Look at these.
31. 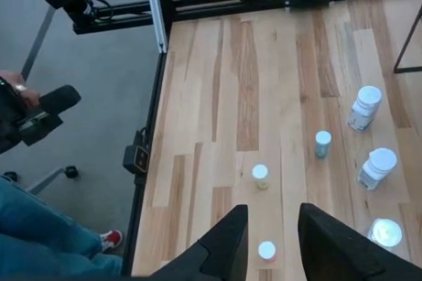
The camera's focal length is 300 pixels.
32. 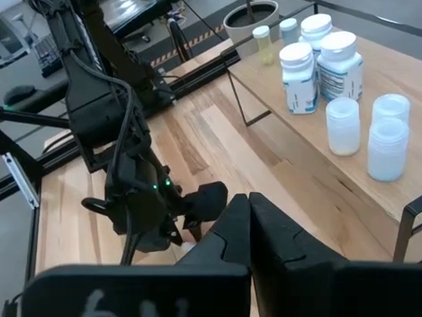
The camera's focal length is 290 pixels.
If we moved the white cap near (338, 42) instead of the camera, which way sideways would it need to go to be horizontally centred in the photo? left
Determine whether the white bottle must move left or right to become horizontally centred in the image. left
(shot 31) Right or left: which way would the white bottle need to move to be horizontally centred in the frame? left
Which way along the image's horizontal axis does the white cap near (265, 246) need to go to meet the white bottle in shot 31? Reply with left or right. right
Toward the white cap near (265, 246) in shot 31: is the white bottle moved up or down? down
